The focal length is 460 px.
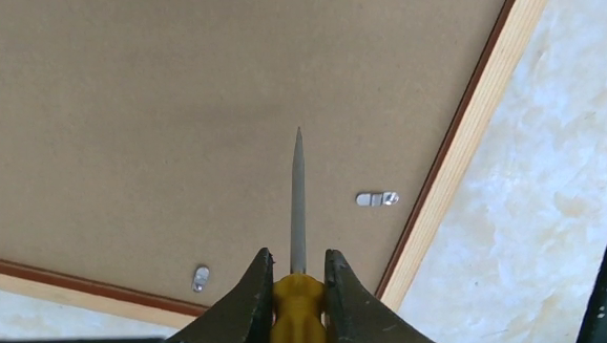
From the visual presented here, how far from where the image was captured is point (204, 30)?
0.744ft

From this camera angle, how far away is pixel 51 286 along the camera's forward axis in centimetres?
28.9

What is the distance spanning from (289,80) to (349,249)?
0.360ft

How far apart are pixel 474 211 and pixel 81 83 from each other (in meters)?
0.233

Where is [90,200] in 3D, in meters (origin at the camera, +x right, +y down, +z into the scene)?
(-0.127, 0.018, 0.269)

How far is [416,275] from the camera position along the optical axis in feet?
0.973

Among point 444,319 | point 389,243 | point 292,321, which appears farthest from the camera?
point 444,319

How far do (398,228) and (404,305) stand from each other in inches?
2.67

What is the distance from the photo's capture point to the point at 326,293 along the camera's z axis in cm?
10.6

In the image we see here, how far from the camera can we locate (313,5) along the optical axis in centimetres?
22.1

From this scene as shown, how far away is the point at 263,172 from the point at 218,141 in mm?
30

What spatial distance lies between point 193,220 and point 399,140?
0.425 feet

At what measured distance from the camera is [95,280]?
0.295 meters

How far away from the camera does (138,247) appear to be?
11.08 inches

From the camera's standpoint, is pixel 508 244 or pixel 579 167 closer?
pixel 579 167

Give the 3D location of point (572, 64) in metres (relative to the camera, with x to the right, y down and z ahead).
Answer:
(0.139, -0.055, 0.237)

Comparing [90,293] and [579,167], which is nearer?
[579,167]

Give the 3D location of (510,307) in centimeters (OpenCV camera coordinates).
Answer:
(14.3, 9.4, 30.5)

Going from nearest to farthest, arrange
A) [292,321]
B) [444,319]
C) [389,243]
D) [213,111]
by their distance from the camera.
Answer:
1. [292,321]
2. [213,111]
3. [389,243]
4. [444,319]

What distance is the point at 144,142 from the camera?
0.827 ft

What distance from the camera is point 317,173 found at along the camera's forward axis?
0.258 metres

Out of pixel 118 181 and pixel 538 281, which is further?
pixel 538 281

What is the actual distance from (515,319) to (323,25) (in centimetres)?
23.7
